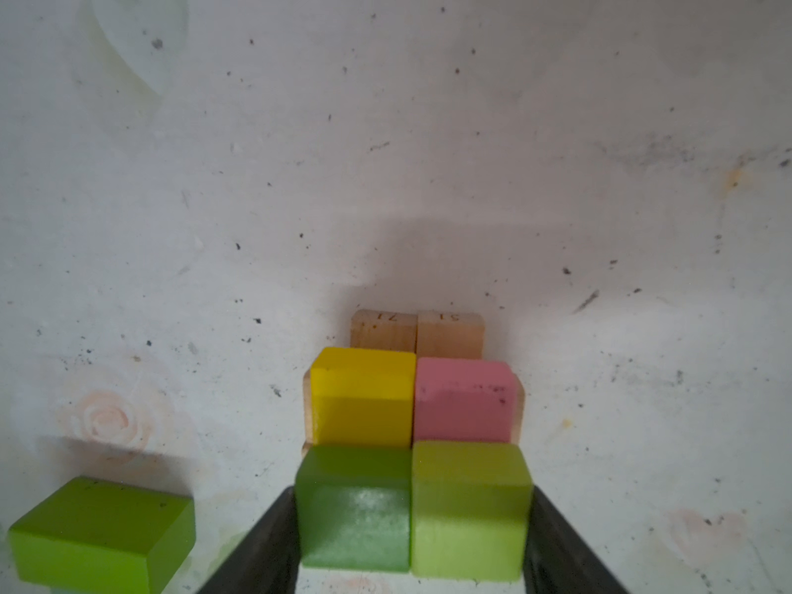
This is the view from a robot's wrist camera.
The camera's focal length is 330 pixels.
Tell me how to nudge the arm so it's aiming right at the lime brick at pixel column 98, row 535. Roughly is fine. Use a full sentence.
Along its own axes, the gripper should go toward the lime brick at pixel column 98, row 535 by 135 mm left and 57 mm down.
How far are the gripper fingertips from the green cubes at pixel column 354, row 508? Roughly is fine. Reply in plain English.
Distance from the fingertips to the green cubes at pixel column 354, row 508: 16 mm.
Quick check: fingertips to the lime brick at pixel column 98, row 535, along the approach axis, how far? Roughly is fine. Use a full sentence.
The gripper's remaining advance to be level with the lime brick at pixel column 98, row 535 is 28 mm.
